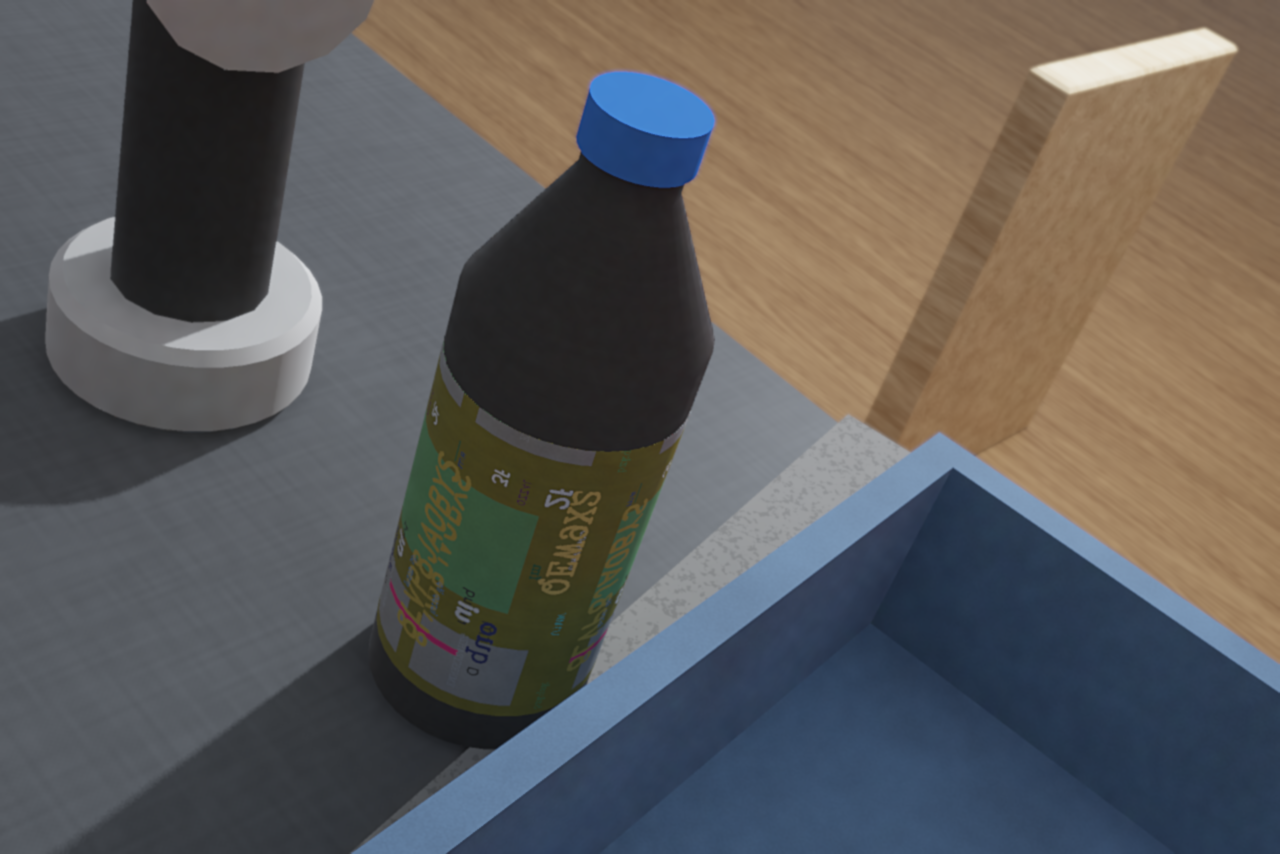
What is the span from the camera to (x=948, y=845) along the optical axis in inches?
17.90

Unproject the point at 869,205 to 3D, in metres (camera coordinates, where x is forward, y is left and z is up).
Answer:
(2.476, -0.373, 0.360)

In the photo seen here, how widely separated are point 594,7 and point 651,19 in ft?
0.361

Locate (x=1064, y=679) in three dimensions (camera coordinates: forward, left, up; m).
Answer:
(0.482, -0.134, -0.080)

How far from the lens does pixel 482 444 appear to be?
1.236ft

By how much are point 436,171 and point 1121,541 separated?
145.2 centimetres

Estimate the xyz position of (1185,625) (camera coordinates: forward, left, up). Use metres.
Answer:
(0.450, -0.161, -0.059)

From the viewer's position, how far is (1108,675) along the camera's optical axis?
1.546ft

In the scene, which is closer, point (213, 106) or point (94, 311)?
point (213, 106)

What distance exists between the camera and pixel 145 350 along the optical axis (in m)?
0.486

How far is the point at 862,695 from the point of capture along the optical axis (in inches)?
19.46

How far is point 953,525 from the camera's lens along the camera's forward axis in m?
0.488

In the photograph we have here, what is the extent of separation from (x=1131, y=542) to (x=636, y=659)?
5.525 feet

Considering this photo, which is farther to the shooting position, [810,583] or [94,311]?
[94,311]

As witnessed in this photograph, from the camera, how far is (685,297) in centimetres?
36.7

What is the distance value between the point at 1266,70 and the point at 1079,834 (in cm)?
356.4

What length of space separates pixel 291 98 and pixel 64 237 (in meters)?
0.154

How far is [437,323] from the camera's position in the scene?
0.599m

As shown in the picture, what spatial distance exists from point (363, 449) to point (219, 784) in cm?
15.1

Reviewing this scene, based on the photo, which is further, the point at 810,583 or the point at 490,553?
the point at 810,583

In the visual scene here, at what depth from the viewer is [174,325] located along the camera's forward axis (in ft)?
1.629

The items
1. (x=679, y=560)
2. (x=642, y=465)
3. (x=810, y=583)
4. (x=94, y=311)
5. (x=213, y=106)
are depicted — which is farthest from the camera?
(x=679, y=560)

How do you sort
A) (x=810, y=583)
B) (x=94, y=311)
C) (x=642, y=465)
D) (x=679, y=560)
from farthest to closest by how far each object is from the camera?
1. (x=679, y=560)
2. (x=94, y=311)
3. (x=810, y=583)
4. (x=642, y=465)
